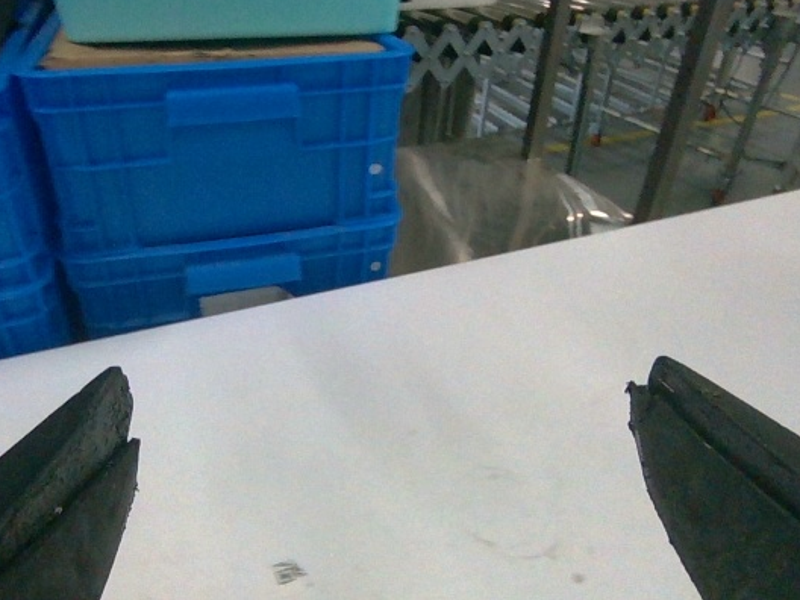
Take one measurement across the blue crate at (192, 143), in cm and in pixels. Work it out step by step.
True size ≈ 29.5 cm
Opposite edges: (41, 135), (392, 154)
Size in the image = sqrt((392 - 41)^2 + (154 - 135)^2) = 352 px
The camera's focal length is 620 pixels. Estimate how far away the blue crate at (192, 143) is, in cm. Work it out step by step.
Depth = focal length * true size / size in the image = 620 * 29.5 / 352 = 52.0 cm
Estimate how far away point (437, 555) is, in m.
0.35
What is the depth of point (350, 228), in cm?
58.7
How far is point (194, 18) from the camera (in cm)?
53.2
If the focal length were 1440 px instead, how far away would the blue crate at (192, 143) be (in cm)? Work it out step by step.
Depth = focal length * true size / size in the image = 1440 * 29.5 / 352 = 120.7 cm
